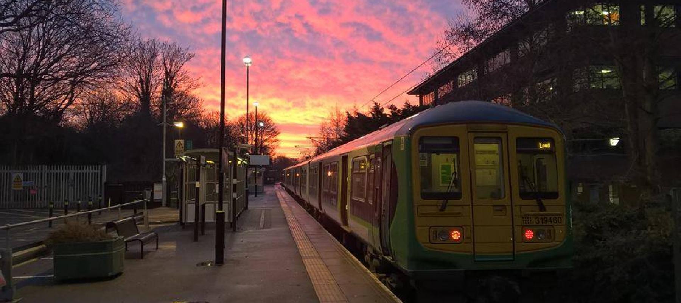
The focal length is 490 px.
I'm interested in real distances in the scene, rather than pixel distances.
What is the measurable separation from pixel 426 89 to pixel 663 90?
21105 mm

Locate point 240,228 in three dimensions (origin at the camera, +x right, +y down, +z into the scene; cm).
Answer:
(-332, 255, 1625)

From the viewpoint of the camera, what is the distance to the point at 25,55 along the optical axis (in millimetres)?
23078

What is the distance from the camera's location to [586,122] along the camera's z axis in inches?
601

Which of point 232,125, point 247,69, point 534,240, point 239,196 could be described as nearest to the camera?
point 534,240

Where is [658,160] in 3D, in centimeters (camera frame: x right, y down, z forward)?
(1085, 29, 1680)

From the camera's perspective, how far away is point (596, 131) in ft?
53.6

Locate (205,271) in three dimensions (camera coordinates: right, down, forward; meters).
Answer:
(-2.41, 2.14, 8.80)

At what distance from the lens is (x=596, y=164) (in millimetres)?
26812

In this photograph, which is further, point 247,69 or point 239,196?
point 247,69

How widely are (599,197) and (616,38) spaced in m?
7.72

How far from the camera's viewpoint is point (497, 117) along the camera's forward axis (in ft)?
22.1

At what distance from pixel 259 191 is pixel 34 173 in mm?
28868

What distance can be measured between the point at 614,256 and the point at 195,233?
971 cm

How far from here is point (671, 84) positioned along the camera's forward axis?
857 inches

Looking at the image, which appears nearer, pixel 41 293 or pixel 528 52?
pixel 41 293

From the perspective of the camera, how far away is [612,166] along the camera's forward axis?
2803cm

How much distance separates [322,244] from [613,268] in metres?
6.44

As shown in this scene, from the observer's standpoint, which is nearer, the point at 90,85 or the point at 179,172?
the point at 179,172

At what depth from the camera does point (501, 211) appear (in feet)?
21.3

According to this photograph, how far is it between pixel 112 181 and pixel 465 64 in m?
23.2

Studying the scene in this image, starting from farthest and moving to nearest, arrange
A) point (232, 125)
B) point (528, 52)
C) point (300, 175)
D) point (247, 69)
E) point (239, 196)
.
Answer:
point (232, 125), point (300, 175), point (247, 69), point (239, 196), point (528, 52)

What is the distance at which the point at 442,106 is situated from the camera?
24.7 ft
